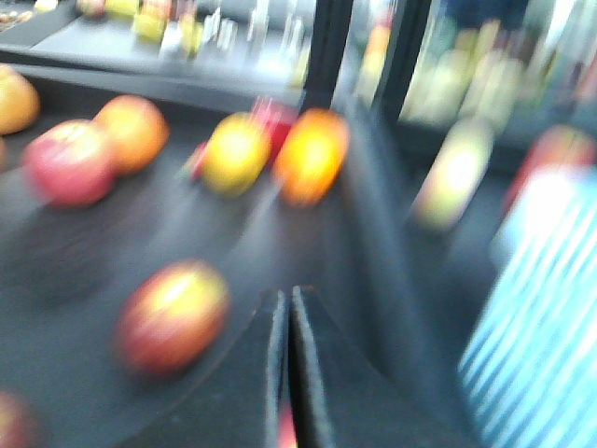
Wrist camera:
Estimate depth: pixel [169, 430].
6.3 centimeters.

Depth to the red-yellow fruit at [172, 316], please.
35.5 centimeters.

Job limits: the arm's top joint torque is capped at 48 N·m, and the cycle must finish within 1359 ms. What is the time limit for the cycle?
1359 ms

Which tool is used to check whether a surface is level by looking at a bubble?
A spirit level

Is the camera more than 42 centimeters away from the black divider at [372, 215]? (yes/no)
Yes.

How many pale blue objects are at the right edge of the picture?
There is one pale blue object at the right edge.

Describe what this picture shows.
A blurry close-up shows red, orange and yellow round items that look like fruit on a dark surface, with dark bars behind them and a pale blue object on the right.

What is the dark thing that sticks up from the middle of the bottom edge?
Probably a gripper finger

